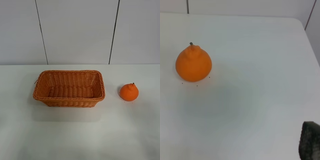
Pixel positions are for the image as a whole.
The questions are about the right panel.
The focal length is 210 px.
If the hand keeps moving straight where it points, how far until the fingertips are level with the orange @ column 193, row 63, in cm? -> 32.9 cm or so.
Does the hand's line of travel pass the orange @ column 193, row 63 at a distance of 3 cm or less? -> No.
